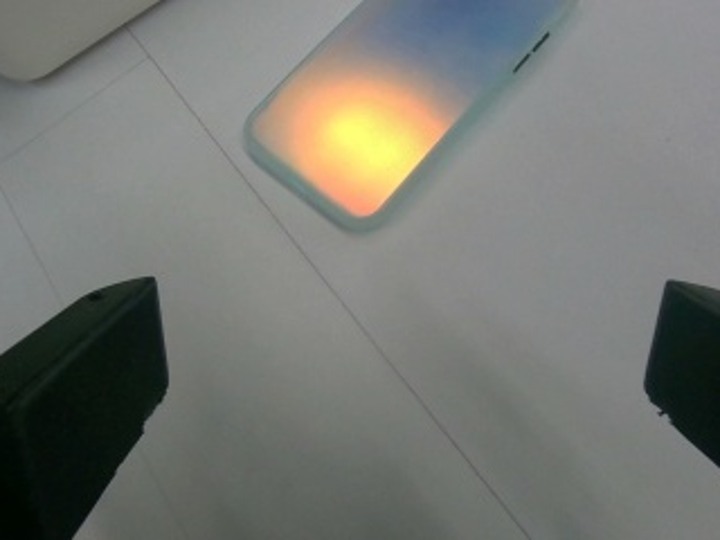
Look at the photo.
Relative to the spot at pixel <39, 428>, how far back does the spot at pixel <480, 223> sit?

Around 12.9 cm.

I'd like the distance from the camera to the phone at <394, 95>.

Around 21.0 cm.

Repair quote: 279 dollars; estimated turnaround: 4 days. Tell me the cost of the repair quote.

The repair quote is 279 dollars.

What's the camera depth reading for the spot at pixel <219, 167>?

Around 21.2 cm.

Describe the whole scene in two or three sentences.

A phone with a glowing yellow, orange and blue screen and a pale green edge lies on a light grey surface crossed by thin lines. Two dark gripper fingers reach in from the left and right sides. Part of a pale, rounded object shows in the top left corner.

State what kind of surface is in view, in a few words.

A pale surface with thin lines

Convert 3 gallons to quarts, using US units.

3 US gallons is 12 quarts.

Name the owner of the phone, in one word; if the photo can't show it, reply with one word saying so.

Unknown

